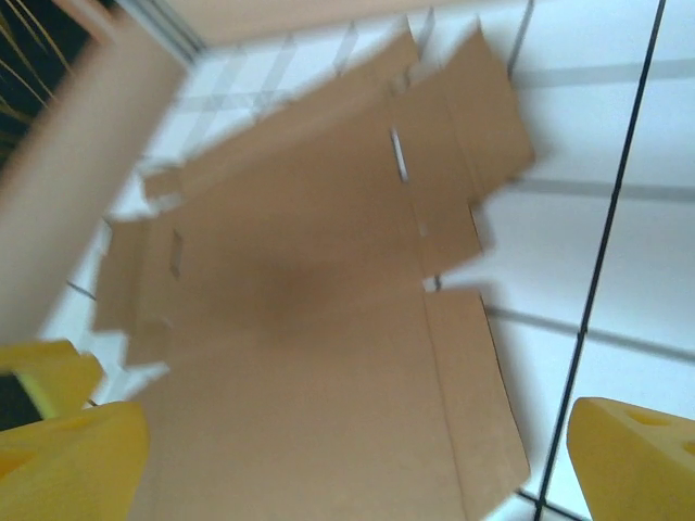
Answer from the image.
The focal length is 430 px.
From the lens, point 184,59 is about 70.6 centimeters away.
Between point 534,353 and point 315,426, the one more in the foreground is point 534,353.
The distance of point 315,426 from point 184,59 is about 65.3 centimeters.
